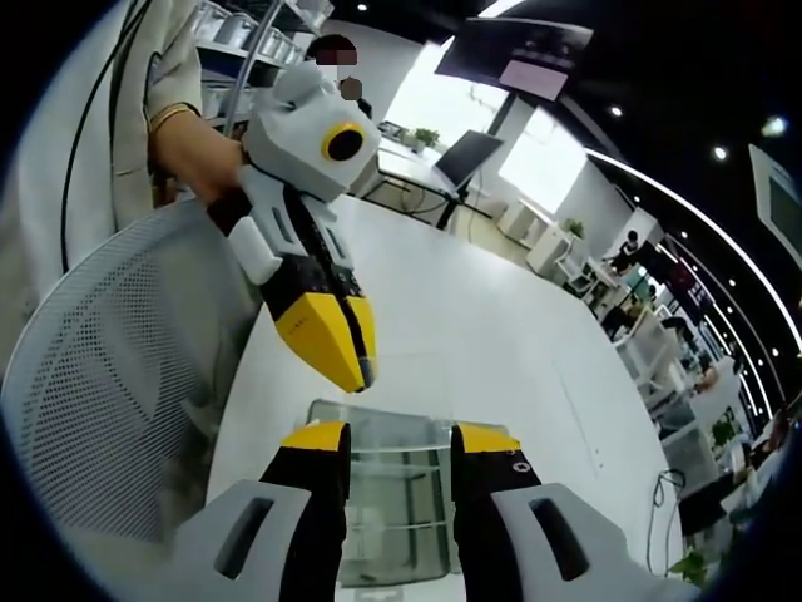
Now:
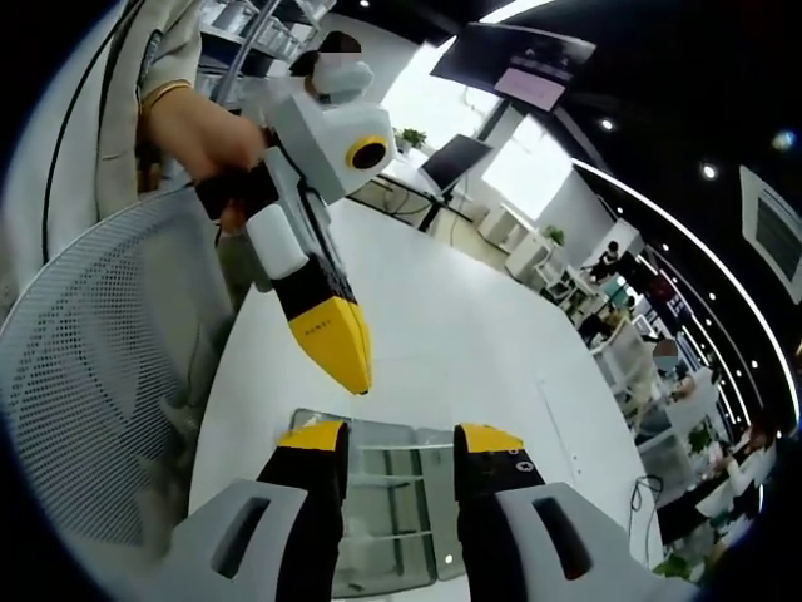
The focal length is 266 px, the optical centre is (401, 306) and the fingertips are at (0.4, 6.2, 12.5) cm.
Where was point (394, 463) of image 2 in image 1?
[411, 453]
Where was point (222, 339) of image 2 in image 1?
[243, 338]
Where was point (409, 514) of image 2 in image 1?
[424, 505]
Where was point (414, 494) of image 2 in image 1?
[430, 485]
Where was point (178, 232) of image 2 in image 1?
[196, 237]
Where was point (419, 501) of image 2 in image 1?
[434, 491]
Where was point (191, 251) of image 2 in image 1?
[210, 254]
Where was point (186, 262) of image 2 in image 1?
[205, 265]
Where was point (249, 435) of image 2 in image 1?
[271, 429]
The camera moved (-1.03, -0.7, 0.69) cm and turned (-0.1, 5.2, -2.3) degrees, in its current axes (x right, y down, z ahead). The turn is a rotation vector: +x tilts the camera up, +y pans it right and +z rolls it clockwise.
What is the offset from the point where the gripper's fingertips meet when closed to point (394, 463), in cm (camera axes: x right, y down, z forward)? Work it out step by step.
In image 1: (411, 453)
Lens distortion: too large to triangulate
Depth by eye ≈ 23.9 cm
Right of the camera ≈ -0.8 cm
Down from the camera ≈ 16.1 cm
Offset = (right, down, depth) − fingertips = (-0.8, 16.1, 23.9) − (0.4, 6.2, 12.5) = (-1.2, 9.9, 11.4) cm
Between the fingers? no
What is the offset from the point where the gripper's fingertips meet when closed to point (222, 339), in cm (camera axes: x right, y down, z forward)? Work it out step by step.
In image 1: (243, 338)
Lens distortion: too large to triangulate
Depth by eye ≈ 25.7 cm
Right of the camera ≈ -20.9 cm
Down from the camera ≈ 3.8 cm
Offset = (right, down, depth) − fingertips = (-20.9, 3.8, 25.7) − (0.4, 6.2, 12.5) = (-21.3, -2.4, 13.2) cm
Between the fingers? no
